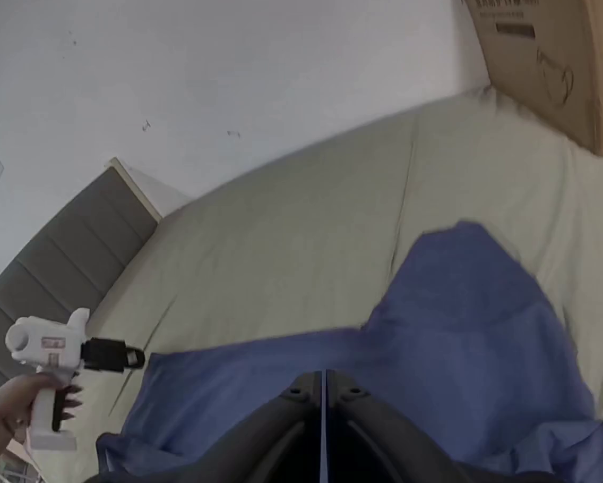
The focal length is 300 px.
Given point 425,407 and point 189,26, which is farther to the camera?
point 189,26

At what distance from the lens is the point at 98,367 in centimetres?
37.8

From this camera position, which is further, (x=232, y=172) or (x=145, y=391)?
(x=232, y=172)

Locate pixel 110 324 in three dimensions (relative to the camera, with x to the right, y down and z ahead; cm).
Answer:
(-56.7, 23.8, 75.5)

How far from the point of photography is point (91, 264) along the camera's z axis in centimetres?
98.1

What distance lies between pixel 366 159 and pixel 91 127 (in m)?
1.250

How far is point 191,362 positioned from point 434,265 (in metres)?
0.399

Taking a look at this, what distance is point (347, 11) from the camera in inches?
29.92

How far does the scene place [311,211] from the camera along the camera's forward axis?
64.2 cm

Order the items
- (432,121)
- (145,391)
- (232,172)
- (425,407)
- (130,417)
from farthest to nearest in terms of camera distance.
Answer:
(232,172)
(432,121)
(145,391)
(130,417)
(425,407)

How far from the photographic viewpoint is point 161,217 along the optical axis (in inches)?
54.65

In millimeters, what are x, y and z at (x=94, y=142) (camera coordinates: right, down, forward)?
(-985, -470, 1173)

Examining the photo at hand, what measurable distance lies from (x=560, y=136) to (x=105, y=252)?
4.816 feet

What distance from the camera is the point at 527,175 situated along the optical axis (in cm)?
40.2

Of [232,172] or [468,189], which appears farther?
[232,172]

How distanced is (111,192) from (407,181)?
120.7 centimetres

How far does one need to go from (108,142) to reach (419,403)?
1.497m

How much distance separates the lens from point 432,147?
61.7 cm

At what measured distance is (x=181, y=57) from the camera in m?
0.913

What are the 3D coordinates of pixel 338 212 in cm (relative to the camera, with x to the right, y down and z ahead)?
(7.2, -5.7, 58.8)

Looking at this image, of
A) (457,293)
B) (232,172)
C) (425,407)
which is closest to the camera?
(425,407)

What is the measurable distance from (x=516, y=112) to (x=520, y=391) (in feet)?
2.242

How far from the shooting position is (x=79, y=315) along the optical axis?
40.2 centimetres
